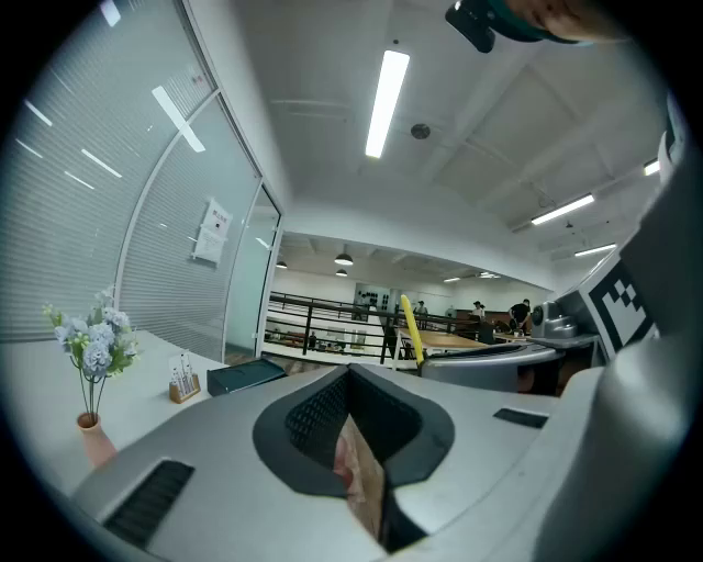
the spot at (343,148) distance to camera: 2.39 meters
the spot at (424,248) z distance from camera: 2.99 meters
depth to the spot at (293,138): 2.07 meters
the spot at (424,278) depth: 4.68 meters
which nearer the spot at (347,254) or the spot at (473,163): the spot at (473,163)
